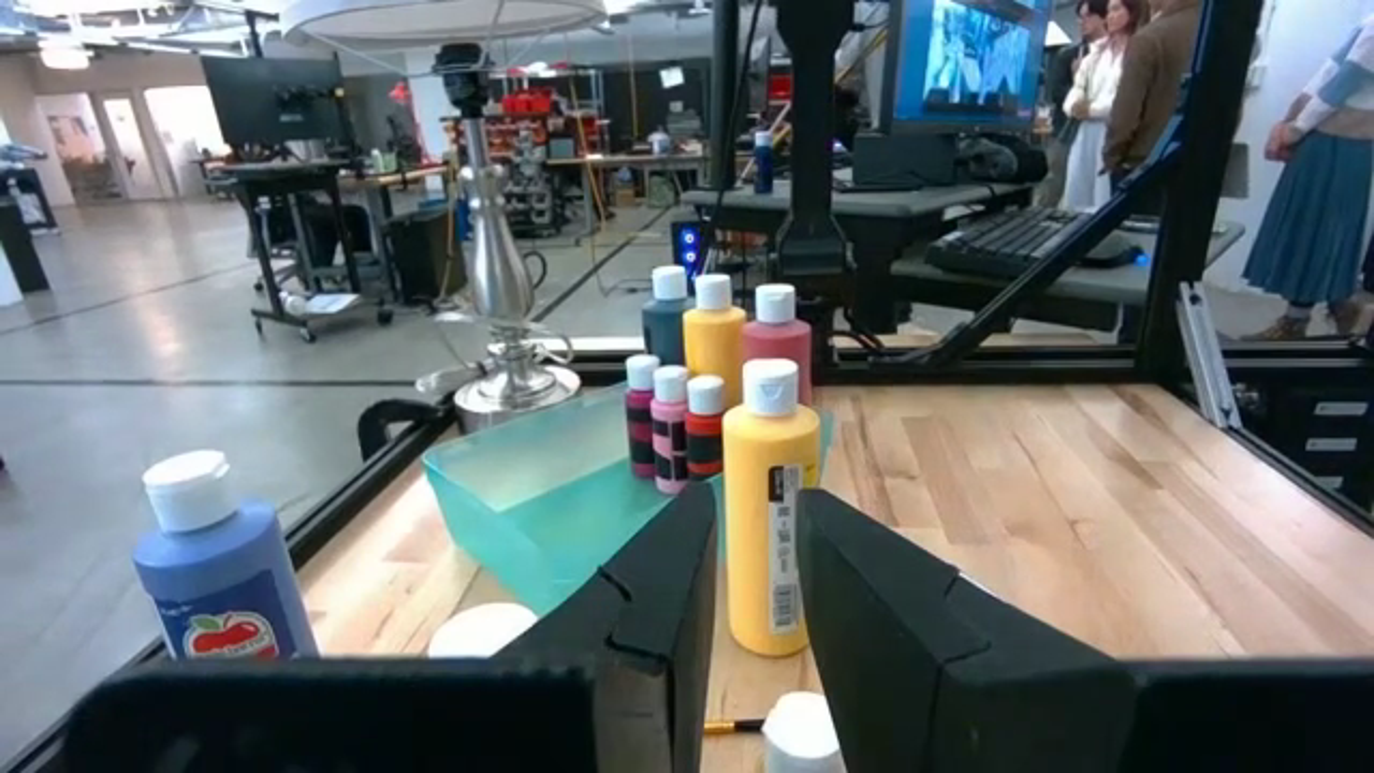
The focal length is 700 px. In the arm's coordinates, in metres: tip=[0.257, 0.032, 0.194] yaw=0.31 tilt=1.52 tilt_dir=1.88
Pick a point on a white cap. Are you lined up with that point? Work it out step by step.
White cap: at (187, 490)
Going straight down, the gripper lands: below the picture
Error right in the picture ≈ -0.209 m
Error up in the picture ≈ 0.135 m
Picture right, in the arm's axes = (cos(yaw), sin(yaw)) = (cos(0.31), sin(0.31)) = (0.952, 0.305)
Picture up, in the arm's axes = (-sin(yaw), cos(yaw)) = (-0.305, 0.952)
Move = error right × picture right + error up × picture up = -0.209 × (0.952, 0.305) + 0.135 × (-0.305, 0.952) = (-0.240, 0.065) m
Goal = tip + move = (0.257, 0.032) + (-0.240, 0.065) = (0.017, 0.097) m
Distance to move = √((-0.240)² + 0.065²) = 0.249 m
Lined up (within 0.02 m)? 0.249 ≥ 0.02, so no
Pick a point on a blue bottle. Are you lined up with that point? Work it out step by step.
Blue bottle: at (211, 561)
Going straight down, the gripper lands: below the picture
Error right in the picture ≈ -0.203 m
Error up in the picture ≈ 0.126 m
Picture right, in the arm's axes = (cos(yaw), sin(yaw)) = (cos(0.31), sin(0.31)) = (0.952, 0.305)
Picture up, in the arm's axes = (-sin(yaw), cos(yaw)) = (-0.305, 0.952)
Move = error right × picture right + error up × picture up = -0.203 × (0.952, 0.305) + 0.126 × (-0.305, 0.952) = (-0.232, 0.058) m
Goal = tip + move = (0.257, 0.032) + (-0.232, 0.058) = (0.025, 0.090) m
Distance to move = √((-0.232)² + 0.058²) = 0.239 m
Lined up (within 0.02 m)? 0.239 ≥ 0.02, so no
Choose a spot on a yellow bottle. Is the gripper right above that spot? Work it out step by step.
Yellow bottle: at (769, 426)
Going straight down, the gripper lands: below the picture
Error right in the picture ≈ 0.021 m
Error up in the picture ≈ 0.218 m
Picture right, in the arm's axes = (cos(yaw), sin(yaw)) = (cos(0.31), sin(0.31)) = (0.952, 0.305)
Picture up, in the arm's axes = (-sin(yaw), cos(yaw)) = (-0.305, 0.952)
Move = error right × picture right + error up × picture up = 0.021 × (0.952, 0.305) + 0.218 × (-0.305, 0.952) = (-0.046, 0.214) m
Goal = tip + move = (0.257, 0.032) + (-0.046, 0.214) = (0.211, 0.246) m
Distance to move = √((-0.046)² + 0.214²) = 0.219 m
Lined up (within 0.02 m)? 0.219 ≥ 0.02, so no
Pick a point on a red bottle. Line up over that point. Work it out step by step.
Red bottle: at (776, 333)
Going straight down, the gripper lands: below the picture
Error right in the picture ≈ 0.040 m
Error up in the picture ≈ 0.362 m
Picture right, in the arm's axes = (cos(yaw), sin(yaw)) = (cos(0.31), sin(0.31)) = (0.952, 0.305)
Picture up, in the arm's axes = (-sin(yaw), cos(yaw)) = (-0.305, 0.952)
Move = error right × picture right + error up × picture up = 0.040 × (0.952, 0.305) + 0.362 × (-0.305, 0.952) = (-0.072, 0.357) m
Goal = tip + move = (0.257, 0.032) + (-0.072, 0.357) = (0.185, 0.389) m
Distance to move = √((-0.072)² + 0.357²) = 0.364 m
Lined up before the move (within 0.02 m)? 0.364 ≥ 0.02, so no
